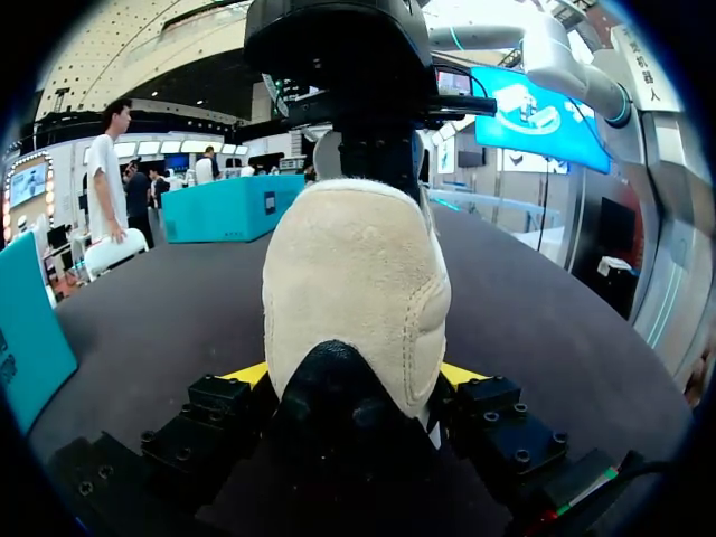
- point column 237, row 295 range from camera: 25.0cm
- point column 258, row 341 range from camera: 17.8cm
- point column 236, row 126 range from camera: 586.2cm
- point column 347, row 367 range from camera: 6.4cm
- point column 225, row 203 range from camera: 43.3cm
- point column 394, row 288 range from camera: 6.8cm
